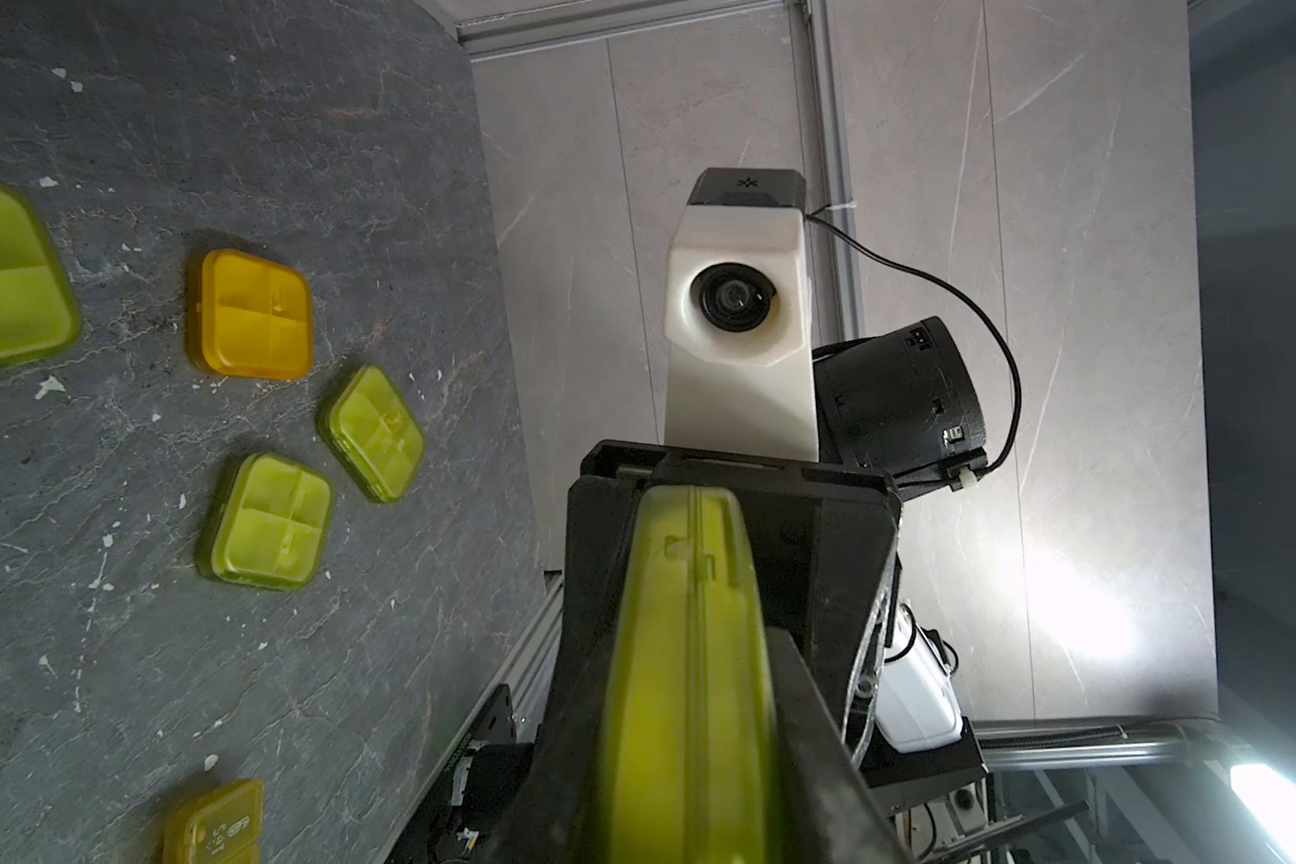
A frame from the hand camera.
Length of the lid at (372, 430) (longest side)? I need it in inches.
I'd guess 3.6in.
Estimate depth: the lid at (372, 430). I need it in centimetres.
I'd estimate 41.7cm.
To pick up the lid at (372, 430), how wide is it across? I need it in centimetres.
Something like 6.4cm.
